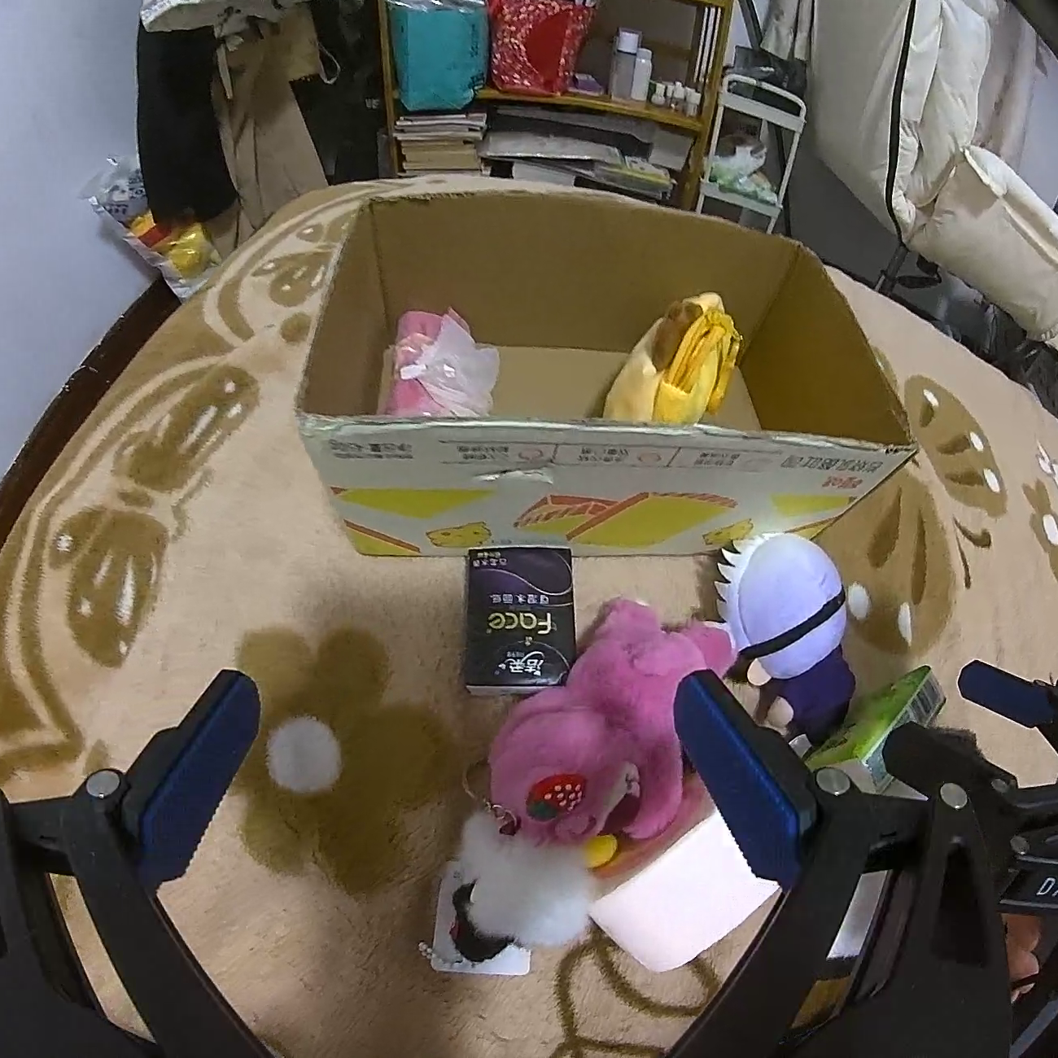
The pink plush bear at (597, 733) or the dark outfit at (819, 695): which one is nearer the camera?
pink plush bear
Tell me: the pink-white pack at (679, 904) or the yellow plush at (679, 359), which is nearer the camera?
pink-white pack
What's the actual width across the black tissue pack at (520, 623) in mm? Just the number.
48
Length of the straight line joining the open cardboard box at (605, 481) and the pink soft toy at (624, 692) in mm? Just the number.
76
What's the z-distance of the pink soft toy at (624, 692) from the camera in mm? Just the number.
167
